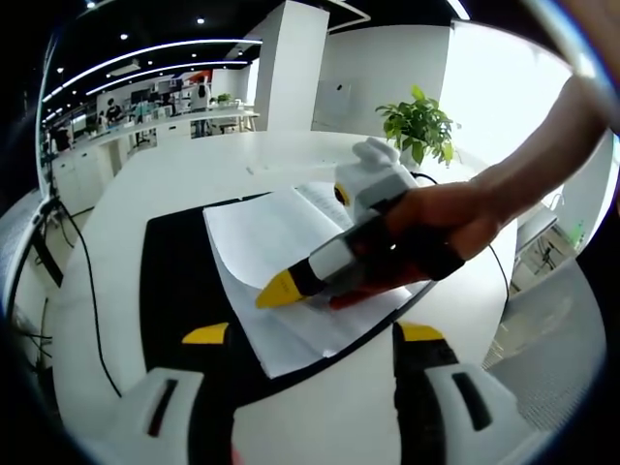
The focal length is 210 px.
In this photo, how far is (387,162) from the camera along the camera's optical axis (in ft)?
0.56

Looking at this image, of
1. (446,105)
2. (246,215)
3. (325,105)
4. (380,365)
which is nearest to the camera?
(380,365)

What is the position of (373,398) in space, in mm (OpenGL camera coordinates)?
(53, -146, -130)

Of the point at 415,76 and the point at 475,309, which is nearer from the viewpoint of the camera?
the point at 475,309

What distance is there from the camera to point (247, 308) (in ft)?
0.62

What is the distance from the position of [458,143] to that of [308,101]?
2.16 meters

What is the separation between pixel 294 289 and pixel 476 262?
14.35 inches

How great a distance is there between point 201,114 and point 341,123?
217.7 cm

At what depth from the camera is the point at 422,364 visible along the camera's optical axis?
0.199 ft

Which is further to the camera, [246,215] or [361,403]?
[246,215]

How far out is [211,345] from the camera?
0.07 metres

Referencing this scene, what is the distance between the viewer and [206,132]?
358.1 cm

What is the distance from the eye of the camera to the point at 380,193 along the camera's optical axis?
0.17 meters

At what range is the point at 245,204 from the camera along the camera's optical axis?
347mm

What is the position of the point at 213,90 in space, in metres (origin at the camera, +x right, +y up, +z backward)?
(-3.350, 4.798, -5.058)

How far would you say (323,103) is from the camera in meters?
3.10

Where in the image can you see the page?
(263, 243)

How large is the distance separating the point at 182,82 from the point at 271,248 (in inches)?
209.72
